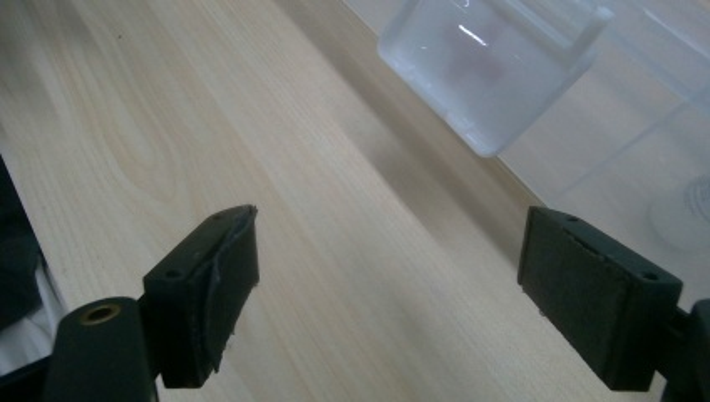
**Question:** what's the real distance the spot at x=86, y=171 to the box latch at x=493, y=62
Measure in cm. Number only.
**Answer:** 20.2

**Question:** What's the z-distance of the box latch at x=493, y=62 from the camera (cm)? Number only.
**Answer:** 12.6

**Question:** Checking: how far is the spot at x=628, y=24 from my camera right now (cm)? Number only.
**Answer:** 22.3

